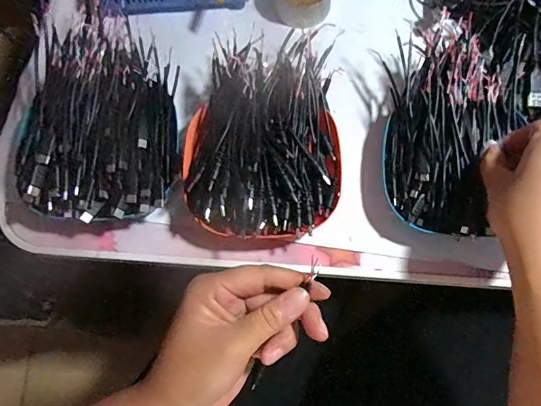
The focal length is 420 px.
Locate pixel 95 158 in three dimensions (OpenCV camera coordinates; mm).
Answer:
(-142, -34, 372)

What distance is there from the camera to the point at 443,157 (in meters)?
0.360

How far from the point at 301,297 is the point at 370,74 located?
10.76 inches

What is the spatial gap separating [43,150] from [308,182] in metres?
0.215

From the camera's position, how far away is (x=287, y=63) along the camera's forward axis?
39.5cm

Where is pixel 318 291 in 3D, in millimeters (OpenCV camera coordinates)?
(33, 59, 275)

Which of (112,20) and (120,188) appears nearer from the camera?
(120,188)

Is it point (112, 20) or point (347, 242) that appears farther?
point (112, 20)

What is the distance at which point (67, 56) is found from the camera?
39.9 cm

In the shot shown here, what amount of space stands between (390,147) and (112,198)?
9.70 inches

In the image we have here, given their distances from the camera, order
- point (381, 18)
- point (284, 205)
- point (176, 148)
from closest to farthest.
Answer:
point (284, 205), point (176, 148), point (381, 18)

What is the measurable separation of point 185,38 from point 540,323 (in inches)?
15.73

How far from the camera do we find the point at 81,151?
0.372 m

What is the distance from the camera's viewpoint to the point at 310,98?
1.265 ft

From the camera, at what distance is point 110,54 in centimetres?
40.4

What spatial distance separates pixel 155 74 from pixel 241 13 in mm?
123

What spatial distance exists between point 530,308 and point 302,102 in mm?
245

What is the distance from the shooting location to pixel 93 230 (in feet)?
1.319

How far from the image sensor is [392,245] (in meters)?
0.378

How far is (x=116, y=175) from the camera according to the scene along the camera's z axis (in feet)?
1.227

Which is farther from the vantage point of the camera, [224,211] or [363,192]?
[363,192]

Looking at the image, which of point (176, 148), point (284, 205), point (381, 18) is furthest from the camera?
point (381, 18)

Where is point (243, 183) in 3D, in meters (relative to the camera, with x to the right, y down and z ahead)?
(-0.021, -0.015, 0.351)
